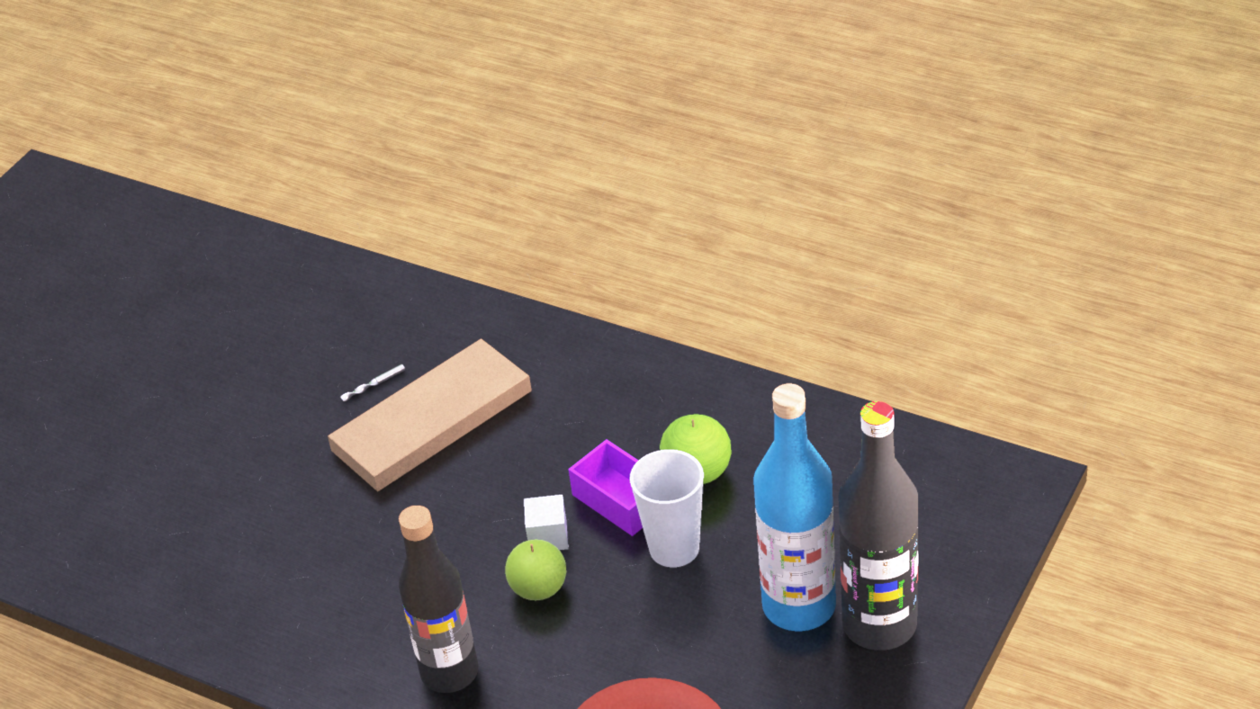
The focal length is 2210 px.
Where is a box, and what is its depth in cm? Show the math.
Position in the image: (429, 414)
Opposite edges: (349, 465), (509, 361)
Apparent span = sqrt((509 - 349)^2 + (465 - 361)^2) = 191 px
Real span ≈ 22.5 cm
Distance from the camera = focal length * real span / apparent span = 2210 * 22.5 / 191 = 260.3 cm
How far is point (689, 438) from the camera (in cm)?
236.2
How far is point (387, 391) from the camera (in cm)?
255.4
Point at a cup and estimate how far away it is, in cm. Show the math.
Position in the image: (670, 505)
Opposite edges: (666, 450), (666, 566)
Apparent span = 566 - 450 = 116 px
Real span ≈ 12.3 cm
Distance from the camera = focal length * real span / apparent span = 2210 * 12.3 / 116 = 234.3 cm
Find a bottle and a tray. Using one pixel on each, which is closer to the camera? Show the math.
Bottle: at (795, 521), depth ≈ 213.4 cm
Tray: at (607, 485), depth ≈ 241.4 cm
Comparison: 213.4 < 241.4
Closer to the camera: bottle
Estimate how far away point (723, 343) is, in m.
3.655
